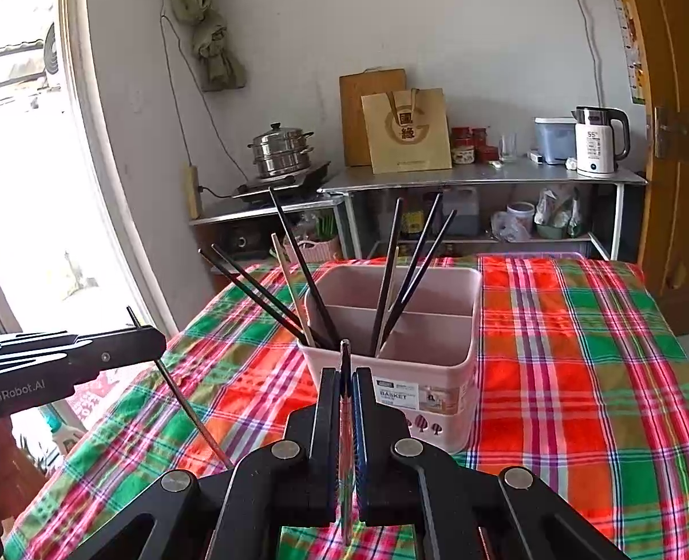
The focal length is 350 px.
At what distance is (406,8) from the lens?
1.195 meters

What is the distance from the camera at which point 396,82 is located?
4.412 ft

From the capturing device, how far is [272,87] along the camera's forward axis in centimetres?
154.2

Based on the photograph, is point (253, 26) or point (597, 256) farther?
point (253, 26)

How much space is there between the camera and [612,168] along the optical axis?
0.878 m

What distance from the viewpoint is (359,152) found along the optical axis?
1.530 meters

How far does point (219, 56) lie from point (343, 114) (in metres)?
0.724

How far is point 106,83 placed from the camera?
3.205ft

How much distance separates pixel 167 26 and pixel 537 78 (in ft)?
5.442

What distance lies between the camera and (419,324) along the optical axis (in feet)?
0.935

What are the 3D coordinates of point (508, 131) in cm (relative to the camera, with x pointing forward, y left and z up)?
(132.1, -71.3, 64.9)

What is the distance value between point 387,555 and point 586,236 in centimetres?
151.4

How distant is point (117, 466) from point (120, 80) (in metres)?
1.398

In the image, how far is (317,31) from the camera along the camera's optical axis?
135.4 centimetres

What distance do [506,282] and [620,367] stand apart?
237 millimetres

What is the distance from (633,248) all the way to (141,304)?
79.79 inches

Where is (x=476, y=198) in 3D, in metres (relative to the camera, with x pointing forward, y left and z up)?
(1.395, -0.561, 0.345)

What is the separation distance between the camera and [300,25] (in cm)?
135.3

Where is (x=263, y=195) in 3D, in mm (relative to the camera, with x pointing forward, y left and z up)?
(1342, 319, 335)

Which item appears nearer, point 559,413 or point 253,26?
point 559,413

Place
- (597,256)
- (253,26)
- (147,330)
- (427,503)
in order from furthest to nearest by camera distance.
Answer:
1. (253,26)
2. (597,256)
3. (147,330)
4. (427,503)

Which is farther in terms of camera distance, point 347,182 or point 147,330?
point 347,182

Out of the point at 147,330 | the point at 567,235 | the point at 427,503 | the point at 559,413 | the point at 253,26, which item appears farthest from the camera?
the point at 253,26
